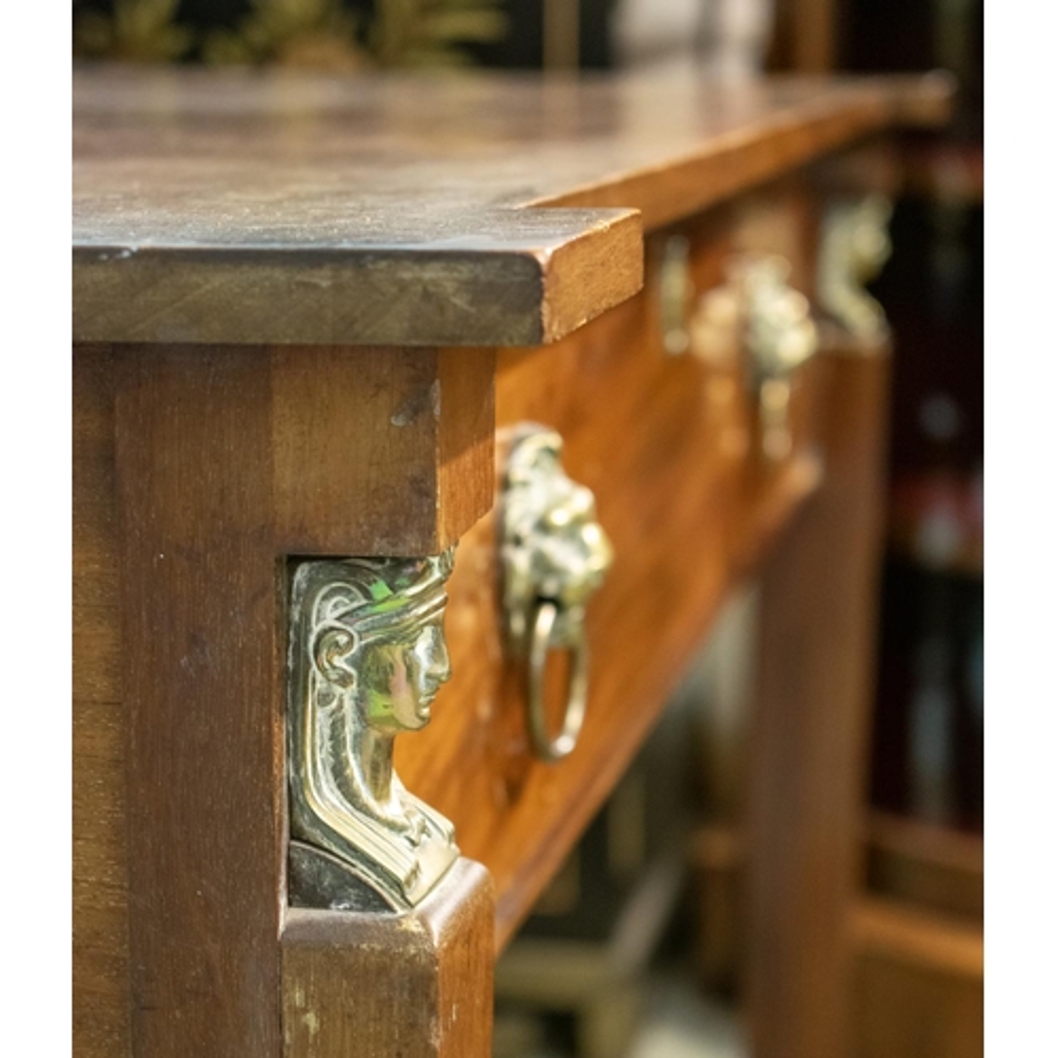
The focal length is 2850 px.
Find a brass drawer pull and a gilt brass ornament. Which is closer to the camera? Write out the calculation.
Brass drawer pull: pixel (546, 576), depth: about 81.2 cm
Gilt brass ornament: pixel (360, 724), depth: about 66.2 cm
Comparison: 66.2 < 81.2
Closer: gilt brass ornament
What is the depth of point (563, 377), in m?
0.908
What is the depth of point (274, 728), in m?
0.655
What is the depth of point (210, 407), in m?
0.646
